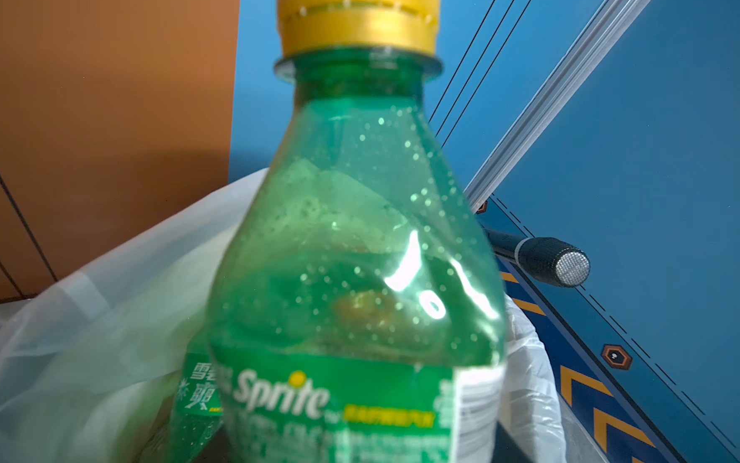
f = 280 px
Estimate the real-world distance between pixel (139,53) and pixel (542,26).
55.7cm.

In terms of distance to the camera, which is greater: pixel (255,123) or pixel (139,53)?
Pixel (255,123).

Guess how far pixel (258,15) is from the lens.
26.5cm.

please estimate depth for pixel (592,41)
50.5cm.

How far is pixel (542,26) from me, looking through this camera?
45.6cm.

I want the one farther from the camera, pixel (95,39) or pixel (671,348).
Pixel (671,348).

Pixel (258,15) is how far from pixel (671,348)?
76.7cm.

